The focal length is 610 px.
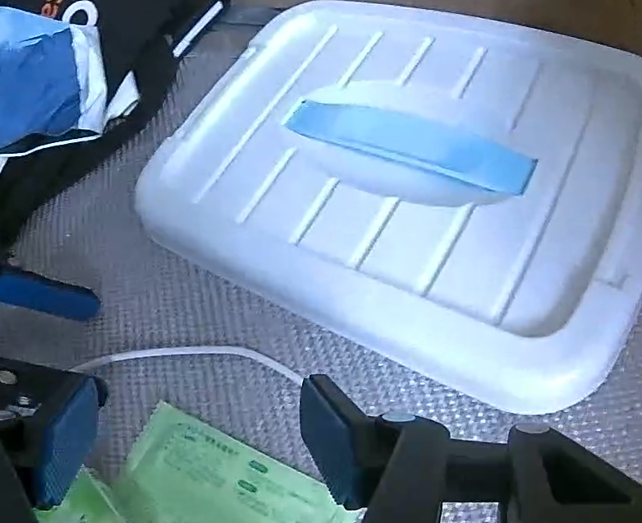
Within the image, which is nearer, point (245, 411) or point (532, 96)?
point (245, 411)

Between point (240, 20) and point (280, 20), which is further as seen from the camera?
point (240, 20)

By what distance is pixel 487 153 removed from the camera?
280 millimetres

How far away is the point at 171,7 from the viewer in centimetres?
41.1

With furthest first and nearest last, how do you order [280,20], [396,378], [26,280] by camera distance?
[280,20], [26,280], [396,378]

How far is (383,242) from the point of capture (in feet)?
0.882

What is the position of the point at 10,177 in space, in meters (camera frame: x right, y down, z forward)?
(-0.204, -0.056, 0.366)

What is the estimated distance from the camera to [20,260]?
1.154 feet

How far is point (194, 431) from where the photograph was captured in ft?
0.823

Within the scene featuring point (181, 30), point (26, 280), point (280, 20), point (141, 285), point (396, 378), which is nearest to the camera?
point (396, 378)

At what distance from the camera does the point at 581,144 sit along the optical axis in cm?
26.7

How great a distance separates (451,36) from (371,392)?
204mm

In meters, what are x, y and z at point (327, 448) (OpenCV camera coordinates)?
(0.002, 0.036, 0.116)

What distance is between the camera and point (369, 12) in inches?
13.98

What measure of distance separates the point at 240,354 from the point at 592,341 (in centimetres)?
15.0

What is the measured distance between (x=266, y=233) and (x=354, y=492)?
0.196 meters

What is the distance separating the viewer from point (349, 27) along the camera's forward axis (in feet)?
1.187

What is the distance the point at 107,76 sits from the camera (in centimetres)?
37.4

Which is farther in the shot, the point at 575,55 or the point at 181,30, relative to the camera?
the point at 181,30

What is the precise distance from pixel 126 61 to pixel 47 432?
1.117ft

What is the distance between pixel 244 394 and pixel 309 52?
0.696 feet

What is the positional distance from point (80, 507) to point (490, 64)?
29.1 cm

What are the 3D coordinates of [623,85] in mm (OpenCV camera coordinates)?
(157, -86, 275)
